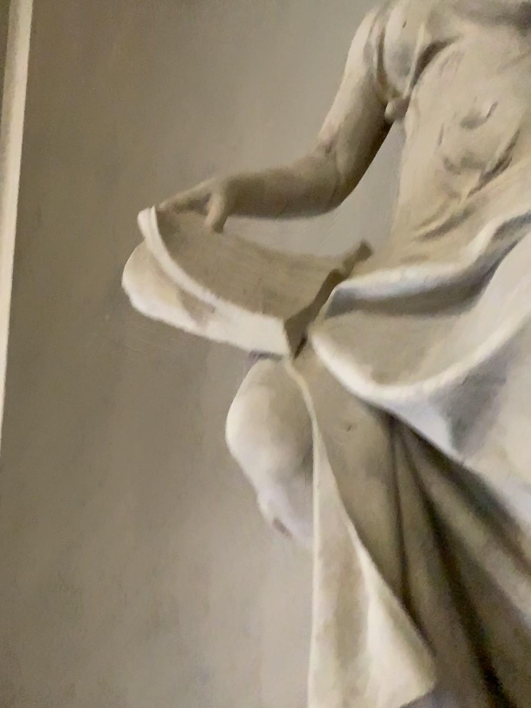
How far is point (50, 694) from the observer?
224cm

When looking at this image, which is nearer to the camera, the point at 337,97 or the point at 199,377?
the point at 337,97

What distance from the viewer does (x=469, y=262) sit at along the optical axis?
1168mm

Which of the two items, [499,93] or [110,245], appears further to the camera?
[110,245]

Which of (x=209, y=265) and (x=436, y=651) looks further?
(x=209, y=265)

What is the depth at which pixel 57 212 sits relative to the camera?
2674mm

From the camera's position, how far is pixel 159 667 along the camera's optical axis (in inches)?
94.1

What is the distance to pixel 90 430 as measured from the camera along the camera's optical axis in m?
2.53

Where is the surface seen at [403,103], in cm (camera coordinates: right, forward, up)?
(41, 209, 74)

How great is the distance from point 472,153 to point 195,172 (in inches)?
59.3

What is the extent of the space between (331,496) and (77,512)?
145 cm

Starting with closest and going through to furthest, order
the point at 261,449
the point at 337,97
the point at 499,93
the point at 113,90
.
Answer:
the point at 261,449 < the point at 499,93 < the point at 337,97 < the point at 113,90

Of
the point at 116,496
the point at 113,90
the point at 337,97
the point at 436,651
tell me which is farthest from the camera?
the point at 113,90

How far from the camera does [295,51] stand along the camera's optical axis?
3062 mm

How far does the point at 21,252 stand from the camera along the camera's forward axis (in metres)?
2.55

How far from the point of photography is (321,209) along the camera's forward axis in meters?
2.14

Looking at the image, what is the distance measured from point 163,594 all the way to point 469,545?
1.56 meters

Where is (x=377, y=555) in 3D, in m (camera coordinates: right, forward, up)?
(0.18, 1.16, -0.33)

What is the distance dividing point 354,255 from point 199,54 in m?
1.87

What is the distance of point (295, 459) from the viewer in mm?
1338

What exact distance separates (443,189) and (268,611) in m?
1.54

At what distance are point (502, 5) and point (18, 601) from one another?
2242 mm

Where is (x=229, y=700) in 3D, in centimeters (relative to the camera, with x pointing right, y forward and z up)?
(-12, 238, -117)
